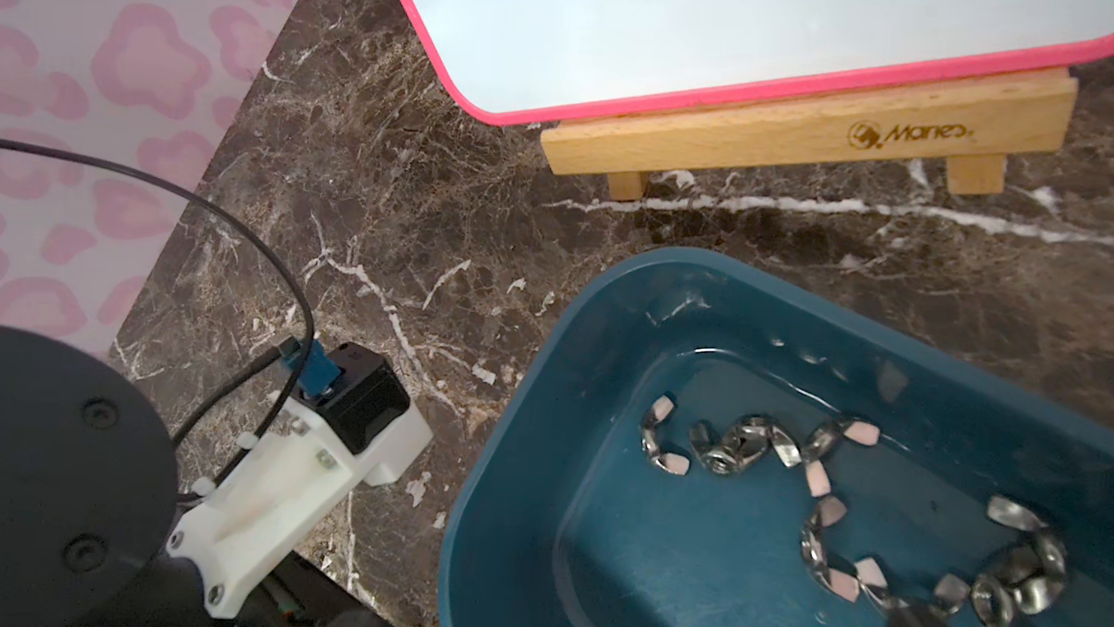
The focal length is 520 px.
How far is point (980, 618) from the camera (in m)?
0.171
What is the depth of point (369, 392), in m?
0.200
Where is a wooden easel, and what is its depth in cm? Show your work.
Location: (802, 130)
Opposite edges: (610, 175), (1069, 124)
Apparent size = √((1069 − 610)² + (175 − 124)²) = 462 px
Real size ≈ 18.1 cm
Depth = focal length × real size ÷ apparent size = 520 × 18.1 ÷ 462 = 20.4 cm
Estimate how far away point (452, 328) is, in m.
0.312
